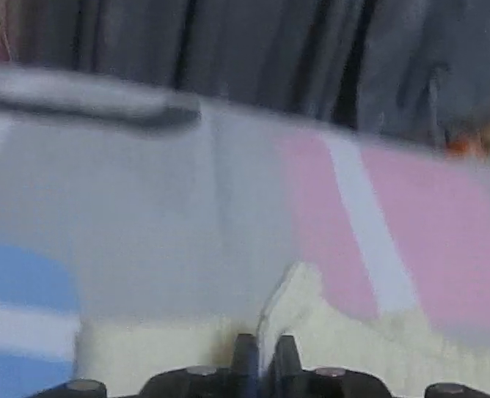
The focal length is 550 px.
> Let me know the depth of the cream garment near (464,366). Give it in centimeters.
22.7
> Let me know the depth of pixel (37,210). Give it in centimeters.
26.1
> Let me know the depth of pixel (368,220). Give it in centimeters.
31.4
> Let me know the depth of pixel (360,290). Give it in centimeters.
26.2
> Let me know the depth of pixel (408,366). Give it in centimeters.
21.2
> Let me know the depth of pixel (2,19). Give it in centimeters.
115.6
